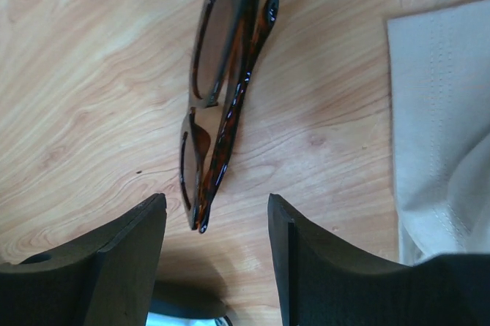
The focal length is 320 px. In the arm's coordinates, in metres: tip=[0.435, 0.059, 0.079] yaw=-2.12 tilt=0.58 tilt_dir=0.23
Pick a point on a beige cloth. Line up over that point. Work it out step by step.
Beige cloth: pixel (465, 49)
Going straight down, the gripper lands at: (255, 156)
Error right in the image: about 0.088 m
Error up in the image: about 0.069 m
Image right, in the arm's axes = (cos(yaw), sin(yaw)) = (cos(-2.12), sin(-2.12)) = (-0.522, -0.853)
Image up, in the arm's axes = (-sin(yaw), cos(yaw)) = (0.853, -0.522)
Move = error right * image right + error up * image up = 0.088 * (-0.522, -0.853) + 0.069 * (0.853, -0.522) = (0.013, -0.111) m
New position = tip + move = (0.435, 0.059) + (0.013, -0.111) = (0.448, -0.052) m
Distance to move = sqrt(0.013^2 + (-0.111)^2) = 0.112 m
Lined up before moving (within 0.02 m)? 0.112 >= 0.02, so no
